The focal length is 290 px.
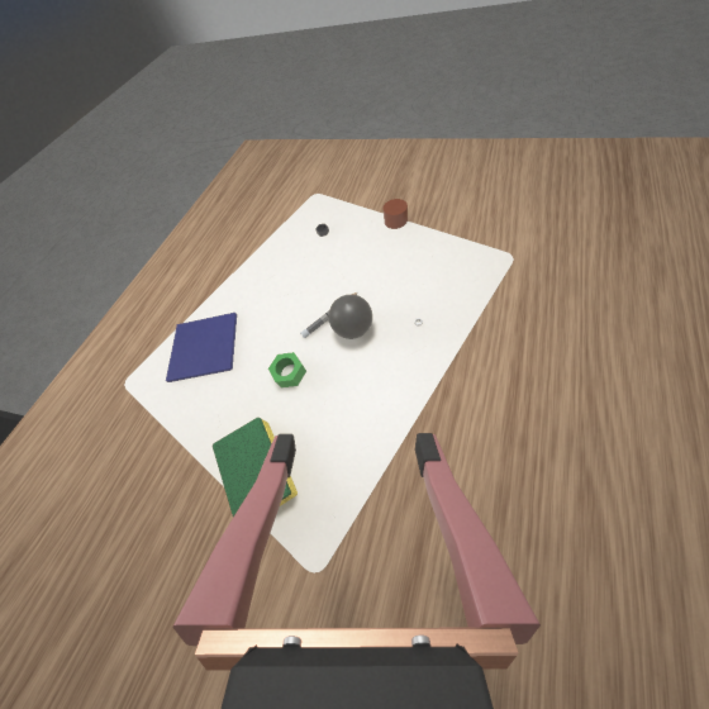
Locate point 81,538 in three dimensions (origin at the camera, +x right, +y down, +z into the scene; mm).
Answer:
(-308, 208, 327)

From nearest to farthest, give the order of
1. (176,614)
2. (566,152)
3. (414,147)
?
(176,614), (566,152), (414,147)

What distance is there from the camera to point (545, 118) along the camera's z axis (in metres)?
1.955

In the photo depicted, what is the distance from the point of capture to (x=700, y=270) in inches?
13.80

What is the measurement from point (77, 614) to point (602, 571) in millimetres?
497

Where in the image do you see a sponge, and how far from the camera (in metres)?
(246, 461), 0.308 metres

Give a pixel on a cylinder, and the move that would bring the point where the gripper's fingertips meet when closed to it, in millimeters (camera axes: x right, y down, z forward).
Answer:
(395, 213), offset (63, -265, 292)

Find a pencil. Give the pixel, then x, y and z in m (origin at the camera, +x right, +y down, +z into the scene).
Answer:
(317,324), at (-0.051, -0.041, 0.396)

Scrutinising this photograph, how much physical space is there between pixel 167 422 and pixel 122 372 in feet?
0.424

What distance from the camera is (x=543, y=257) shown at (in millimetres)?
397

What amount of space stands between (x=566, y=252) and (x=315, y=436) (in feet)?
1.349

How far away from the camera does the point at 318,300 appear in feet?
1.401

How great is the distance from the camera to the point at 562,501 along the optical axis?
26.9 centimetres

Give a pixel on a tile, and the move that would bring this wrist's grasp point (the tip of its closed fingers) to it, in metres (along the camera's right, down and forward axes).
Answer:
(203,347), offset (-0.217, -0.057, 0.260)

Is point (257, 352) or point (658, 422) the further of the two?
point (257, 352)

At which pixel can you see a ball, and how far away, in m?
(350,317), 0.341 m

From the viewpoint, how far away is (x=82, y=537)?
1.076 ft

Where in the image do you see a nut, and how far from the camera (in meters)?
(281, 365), 0.376 meters

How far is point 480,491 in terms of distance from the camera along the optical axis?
0.284 metres

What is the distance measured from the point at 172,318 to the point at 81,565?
12.69 inches

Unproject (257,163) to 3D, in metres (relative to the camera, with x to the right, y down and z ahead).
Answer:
(-0.212, -0.418, 0.635)

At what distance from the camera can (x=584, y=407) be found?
0.303 m

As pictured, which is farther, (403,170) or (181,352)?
(403,170)
